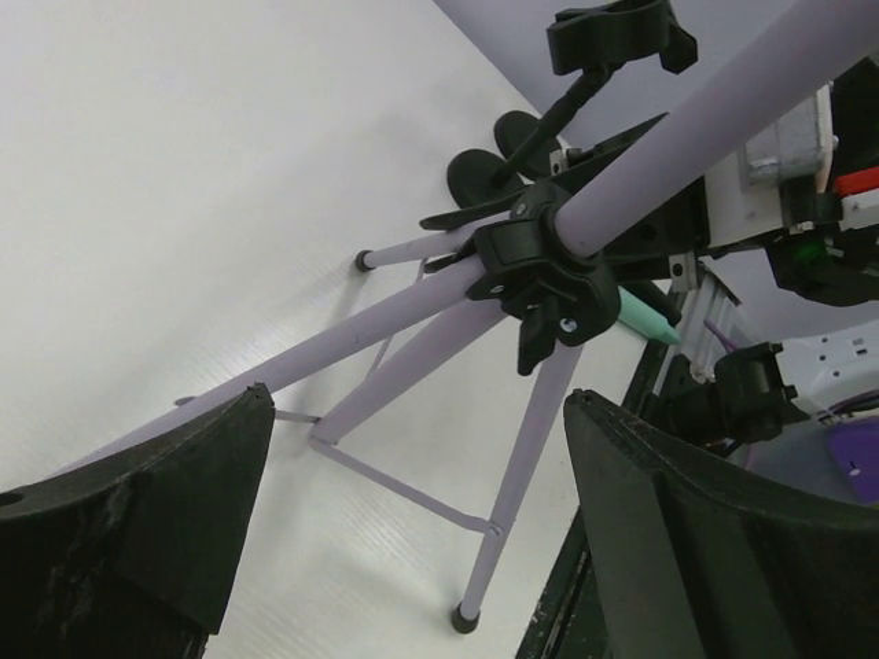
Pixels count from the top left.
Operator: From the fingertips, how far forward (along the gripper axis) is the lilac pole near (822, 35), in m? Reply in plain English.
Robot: To be level with the lilac pole near (822, 35), the gripper must still advance 0.067 metres.
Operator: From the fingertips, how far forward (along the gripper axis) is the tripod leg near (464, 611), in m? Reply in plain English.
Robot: To be level with the tripod leg near (464, 611), the gripper must still advance 0.016 metres.
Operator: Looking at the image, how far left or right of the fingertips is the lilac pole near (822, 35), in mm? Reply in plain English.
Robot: To line the gripper up with the lilac pole near (822, 35), it needs to move 105 millimetres to the right.
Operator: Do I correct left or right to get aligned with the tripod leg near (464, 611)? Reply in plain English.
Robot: Relative to the end effector, the tripod leg near (464, 611) falls on the right.
